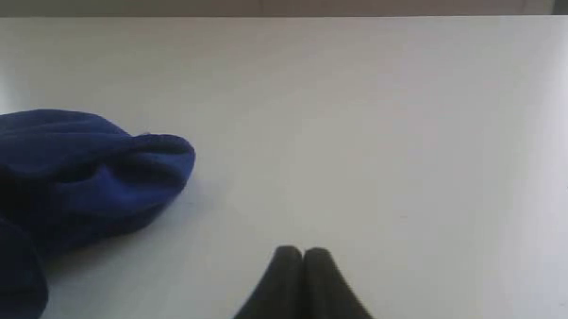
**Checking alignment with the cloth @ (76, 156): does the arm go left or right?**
Left, I think.

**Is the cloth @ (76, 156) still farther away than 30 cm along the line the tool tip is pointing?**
No.

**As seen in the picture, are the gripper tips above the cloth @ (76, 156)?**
No.

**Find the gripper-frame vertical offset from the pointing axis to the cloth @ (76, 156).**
It's 2.6 cm down in the gripper's frame.

